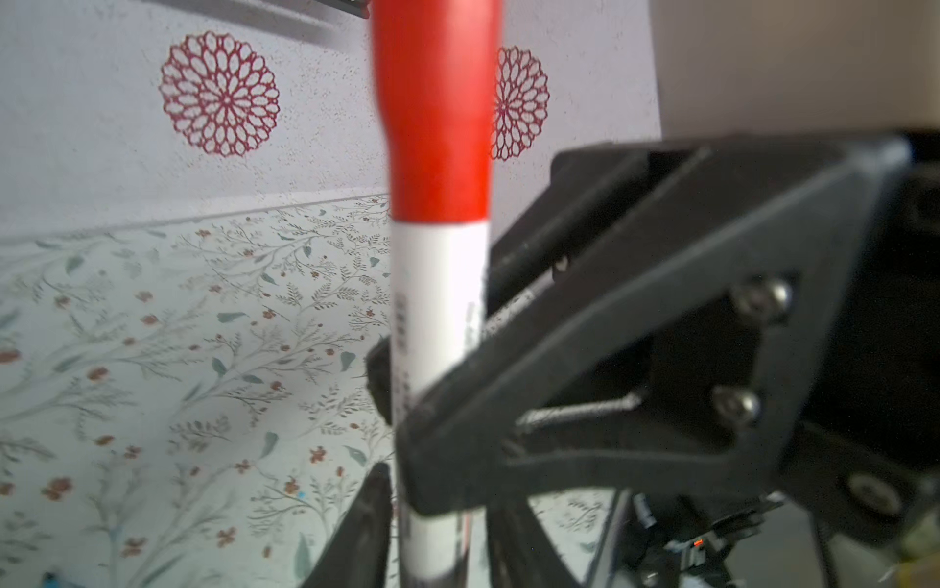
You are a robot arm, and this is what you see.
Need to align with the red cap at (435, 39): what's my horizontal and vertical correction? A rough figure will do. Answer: 0.00 metres to the left / 0.09 metres up.
